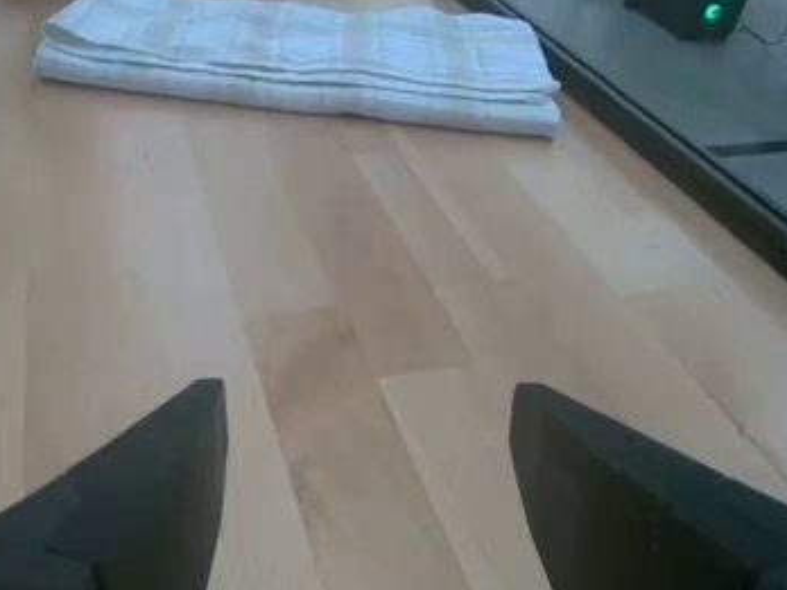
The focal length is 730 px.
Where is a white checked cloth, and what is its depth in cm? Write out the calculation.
Location: (412, 64)
Opposite edges: (43, 26), (553, 79)
Size in pixels = √((553 - 43)² + (79 - 26)²) = 513 px
Real size ≈ 35.3 cm
Distance = focal length × real size / size in pixels = 730 × 35.3 / 513 = 50.2 cm
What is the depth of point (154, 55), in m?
0.50
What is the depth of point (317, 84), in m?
0.48
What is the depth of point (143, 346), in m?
0.31
